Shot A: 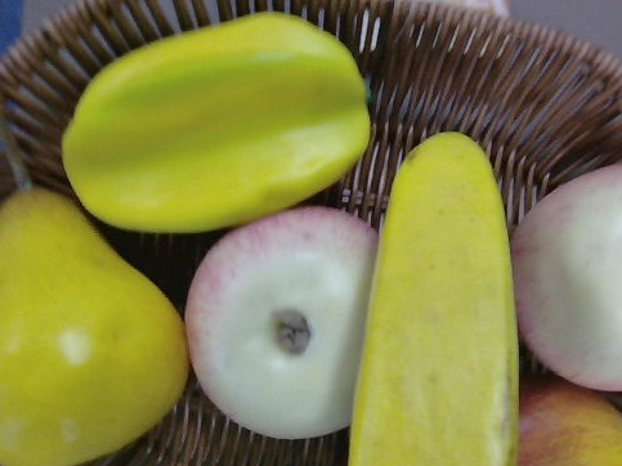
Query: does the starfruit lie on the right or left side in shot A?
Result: Left
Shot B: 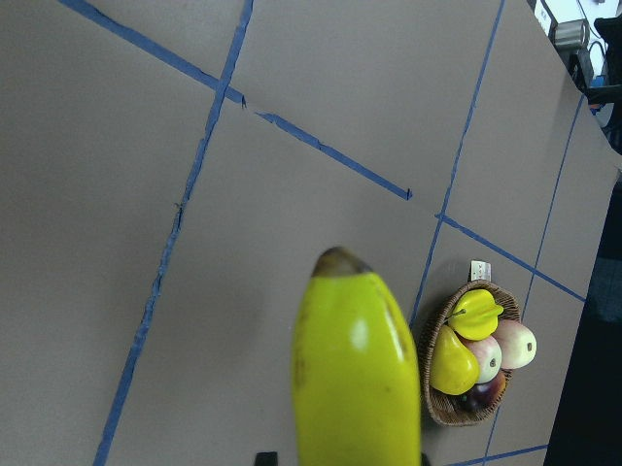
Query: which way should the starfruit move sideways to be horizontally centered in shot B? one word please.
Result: Left
